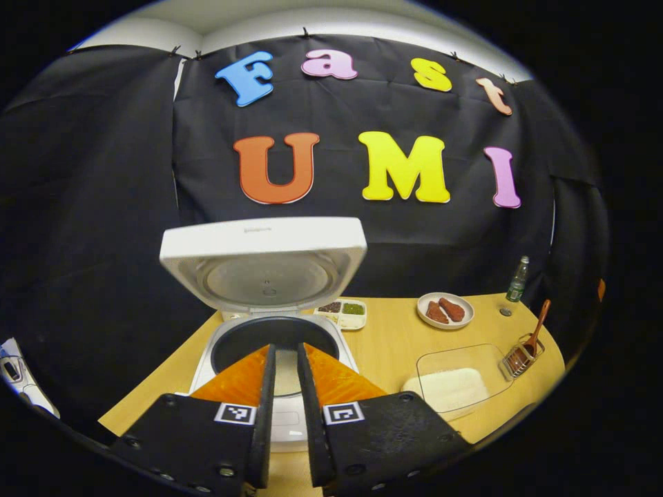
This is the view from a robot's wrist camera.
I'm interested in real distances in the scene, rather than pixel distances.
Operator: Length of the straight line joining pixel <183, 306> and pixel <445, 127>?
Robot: 54.6 inches.
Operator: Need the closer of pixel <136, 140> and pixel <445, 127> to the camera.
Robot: Pixel <136, 140>.
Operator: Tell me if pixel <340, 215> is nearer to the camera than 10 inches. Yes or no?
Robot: No.
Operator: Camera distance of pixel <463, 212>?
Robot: 30.3 inches.
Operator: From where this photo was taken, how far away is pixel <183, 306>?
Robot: 29.1 inches.
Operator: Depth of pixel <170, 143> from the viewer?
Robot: 23.6 inches.
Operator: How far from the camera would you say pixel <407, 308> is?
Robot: 26.0 inches.
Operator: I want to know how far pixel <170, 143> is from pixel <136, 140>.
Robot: 6.5 inches.
